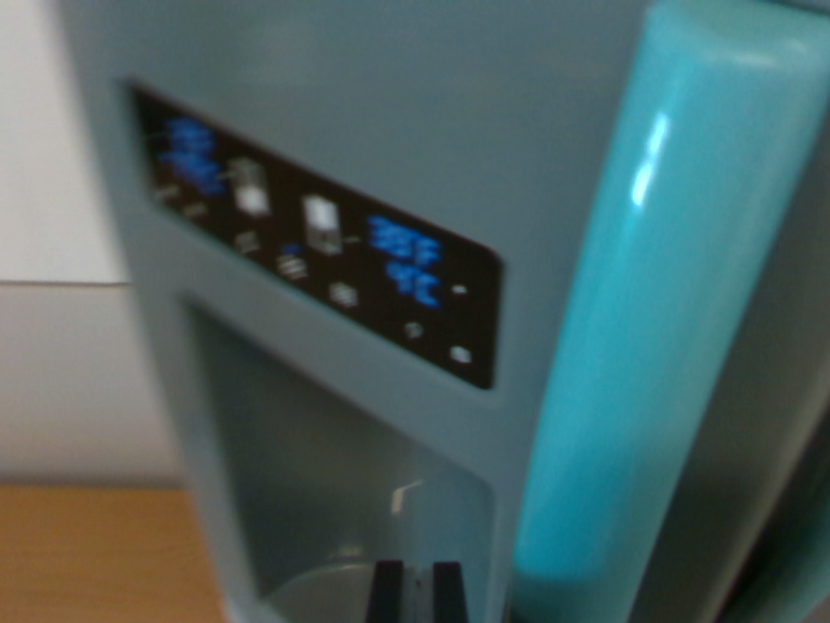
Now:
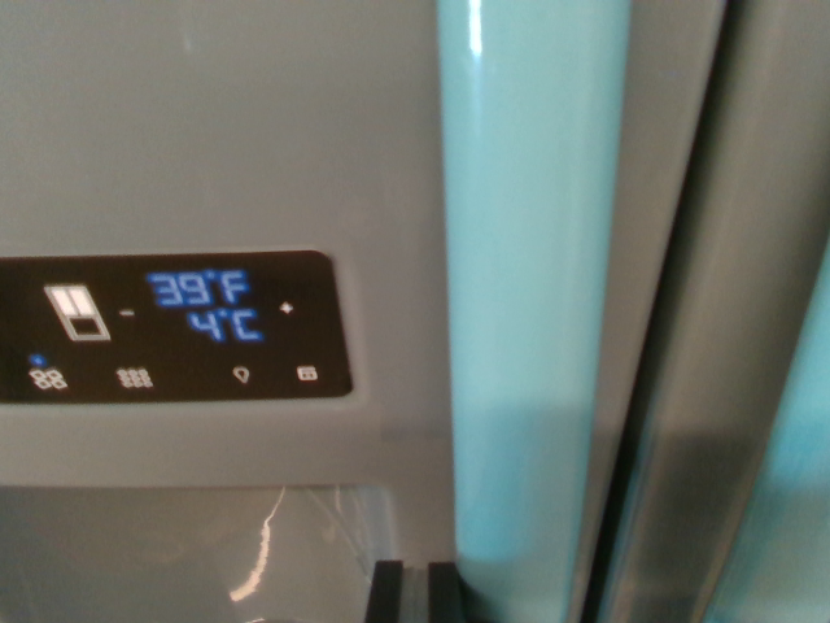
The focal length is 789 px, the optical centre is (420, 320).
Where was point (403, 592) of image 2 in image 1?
on the gripper
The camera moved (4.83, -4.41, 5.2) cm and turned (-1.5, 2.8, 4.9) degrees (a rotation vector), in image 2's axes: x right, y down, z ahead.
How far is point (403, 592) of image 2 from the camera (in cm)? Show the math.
Match in image 1: it moves with the camera, so can't triangulate
Depth ≈ 13.1 cm
